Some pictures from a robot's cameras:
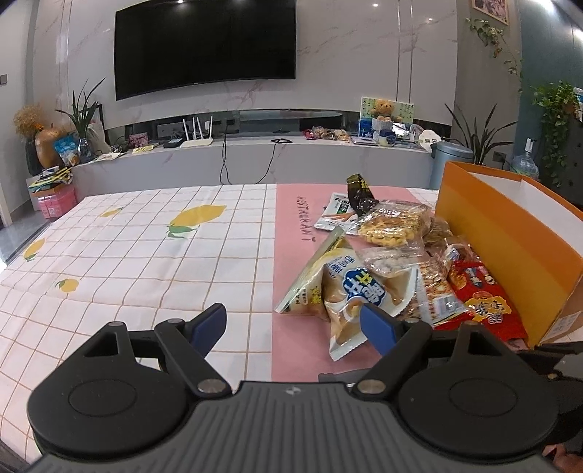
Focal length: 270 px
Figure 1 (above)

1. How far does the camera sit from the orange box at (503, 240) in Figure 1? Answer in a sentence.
The orange box at (503, 240) in Figure 1 sits about 26.0 centimeters away.
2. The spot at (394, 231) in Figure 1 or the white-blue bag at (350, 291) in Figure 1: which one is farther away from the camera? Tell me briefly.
Probably the spot at (394, 231) in Figure 1.
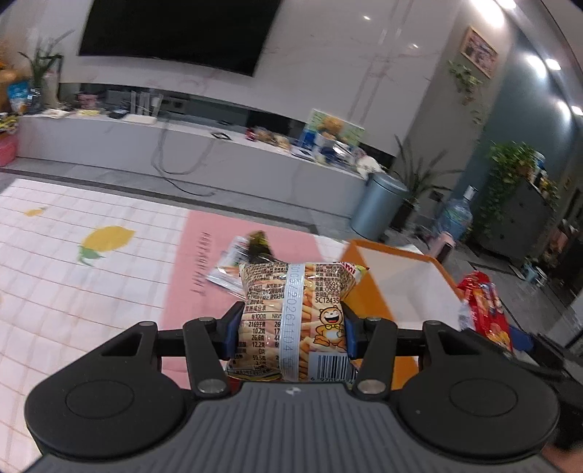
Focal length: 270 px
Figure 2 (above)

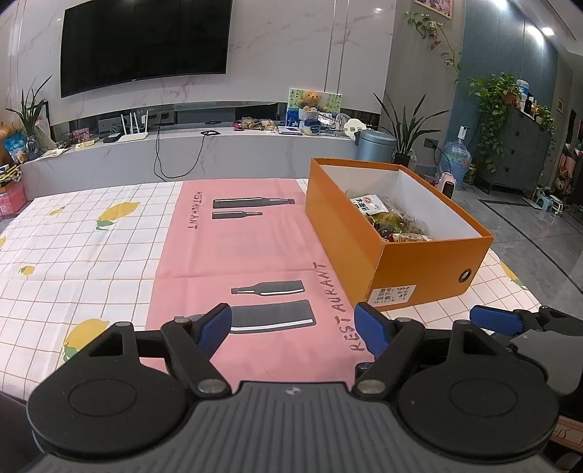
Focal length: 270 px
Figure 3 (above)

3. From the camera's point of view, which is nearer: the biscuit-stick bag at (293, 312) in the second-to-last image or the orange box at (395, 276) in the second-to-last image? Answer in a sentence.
It looks like the biscuit-stick bag is nearer.
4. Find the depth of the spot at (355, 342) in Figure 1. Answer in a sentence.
The depth is 21.4 centimeters.
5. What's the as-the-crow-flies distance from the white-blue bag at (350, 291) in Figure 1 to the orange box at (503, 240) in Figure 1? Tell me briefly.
Looks like 21.5 centimeters.
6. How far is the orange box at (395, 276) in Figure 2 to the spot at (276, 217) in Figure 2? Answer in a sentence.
It comes to 109.1 centimeters.
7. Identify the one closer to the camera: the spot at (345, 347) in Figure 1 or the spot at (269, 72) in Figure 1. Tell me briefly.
the spot at (345, 347) in Figure 1
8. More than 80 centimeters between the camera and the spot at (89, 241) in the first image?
No
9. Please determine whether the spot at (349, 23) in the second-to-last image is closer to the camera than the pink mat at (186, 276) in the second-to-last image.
No
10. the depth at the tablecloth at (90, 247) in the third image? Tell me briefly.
Approximately 39.4 centimeters.
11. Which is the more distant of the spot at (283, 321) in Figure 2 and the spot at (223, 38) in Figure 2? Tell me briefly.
Farther: the spot at (223, 38) in Figure 2
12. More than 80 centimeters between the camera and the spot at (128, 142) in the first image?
Yes
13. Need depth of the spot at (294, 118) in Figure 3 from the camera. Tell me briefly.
Somewhere near 177.7 centimeters.
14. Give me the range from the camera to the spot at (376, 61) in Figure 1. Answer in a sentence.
It's about 146.8 centimeters away.
